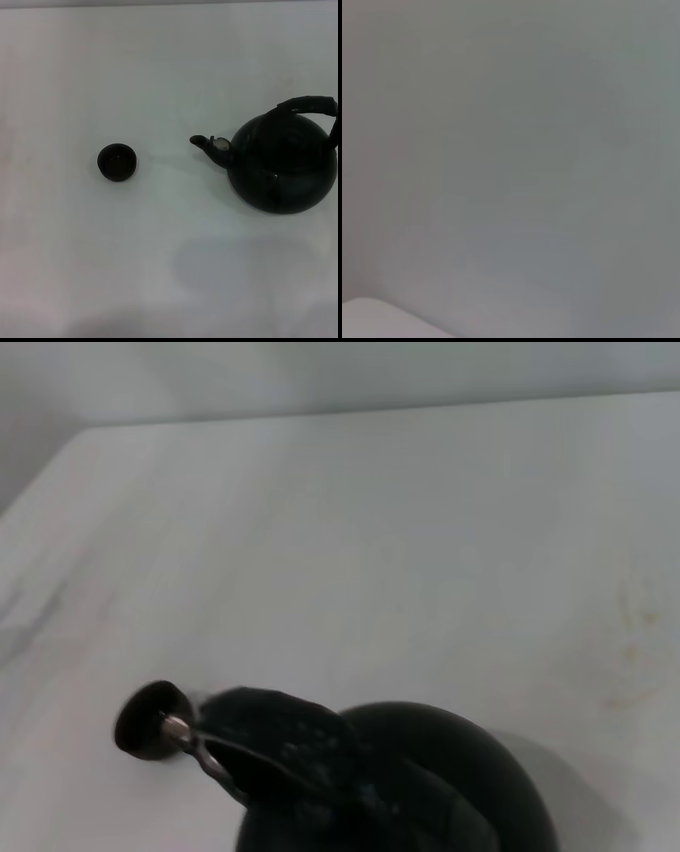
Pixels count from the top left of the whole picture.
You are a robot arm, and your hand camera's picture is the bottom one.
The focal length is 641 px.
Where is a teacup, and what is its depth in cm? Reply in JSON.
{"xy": [149, 721], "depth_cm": 43.4}
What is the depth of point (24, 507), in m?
0.82
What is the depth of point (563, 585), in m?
0.38
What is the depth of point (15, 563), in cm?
73.4
